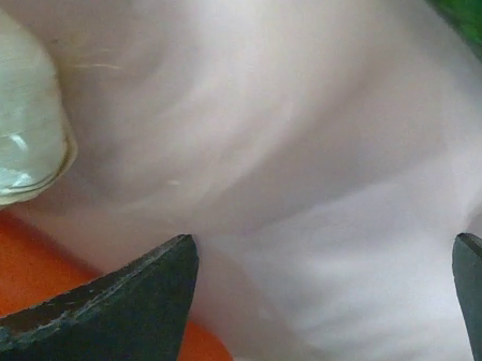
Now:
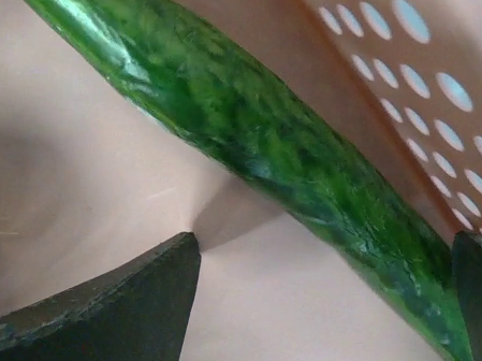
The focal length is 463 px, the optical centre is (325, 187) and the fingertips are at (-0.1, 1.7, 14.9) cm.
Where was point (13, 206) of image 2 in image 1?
[117, 38]
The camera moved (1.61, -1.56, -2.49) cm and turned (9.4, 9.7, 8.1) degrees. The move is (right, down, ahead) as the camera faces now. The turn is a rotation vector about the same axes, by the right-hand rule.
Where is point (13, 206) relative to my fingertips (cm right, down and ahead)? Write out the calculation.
Same point in image 1: (117, 38)
Lens distortion: small
With the camera's turn undone = (117, 38) rotated by (-9.4, -9.7, -8.1) degrees = (8, 146)
Disparity in y = 146 - 206 = -60 px
Pixels from centre = 146 - 187 = -41 px
Depth = (focal length * move down - pixels from centre * move ahead) / disparity = (463 * (-1.56) - (-41) * (-2.49)) / (-60) = (-722.28 - 102.09) / (-60) = -824.37 / (-60) = 13.7 cm
Right of the camera ≈ -9.4 cm
Down from the camera ≈ 0.6 cm
From the fingertips = (right, down, depth) - fingertips = (-9.4, 0.6, 13.7) - (-0.1, 1.7, 14.9) = (-9.3, -1.1, -1.2) cm
If I closed now, would that point be between the fingertips? no
